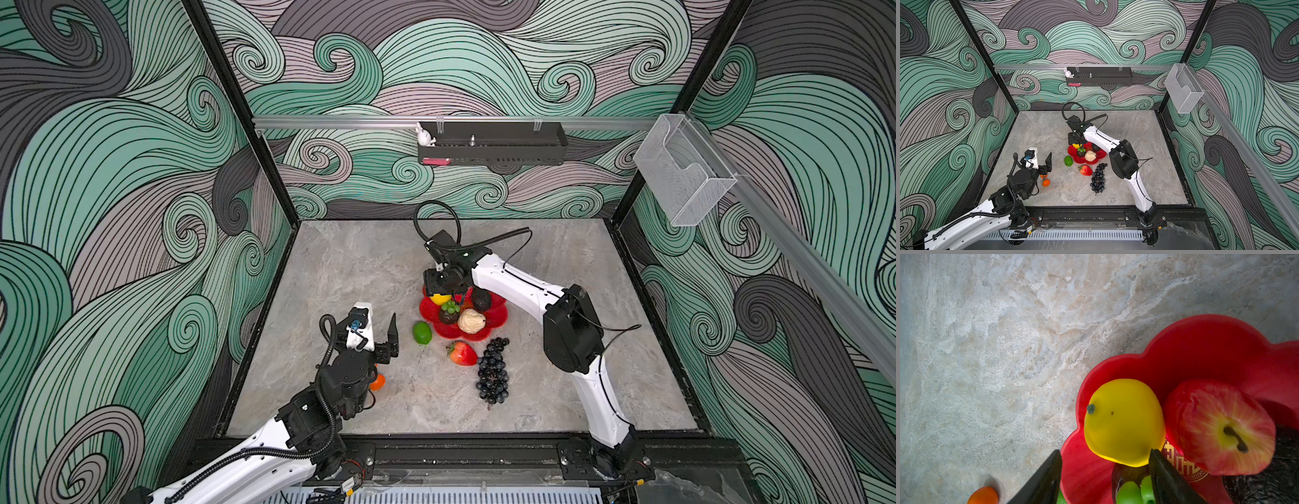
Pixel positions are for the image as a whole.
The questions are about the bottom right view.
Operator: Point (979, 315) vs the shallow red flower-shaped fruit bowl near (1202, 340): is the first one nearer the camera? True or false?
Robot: False
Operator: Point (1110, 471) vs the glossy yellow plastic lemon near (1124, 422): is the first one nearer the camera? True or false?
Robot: False
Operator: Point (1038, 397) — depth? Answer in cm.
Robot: 20.2
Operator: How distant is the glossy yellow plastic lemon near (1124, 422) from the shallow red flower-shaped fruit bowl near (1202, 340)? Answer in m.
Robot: 0.087
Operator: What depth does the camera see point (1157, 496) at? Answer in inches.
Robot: 3.2
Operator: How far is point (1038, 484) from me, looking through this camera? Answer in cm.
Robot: 6.5
